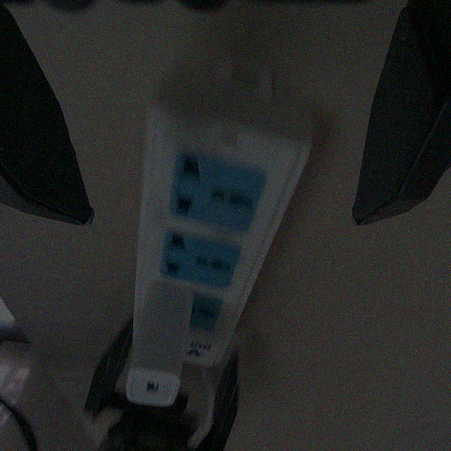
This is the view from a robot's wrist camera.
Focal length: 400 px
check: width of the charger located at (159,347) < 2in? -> yes
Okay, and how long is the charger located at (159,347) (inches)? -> 2.2
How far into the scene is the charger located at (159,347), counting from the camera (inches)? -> 6.9
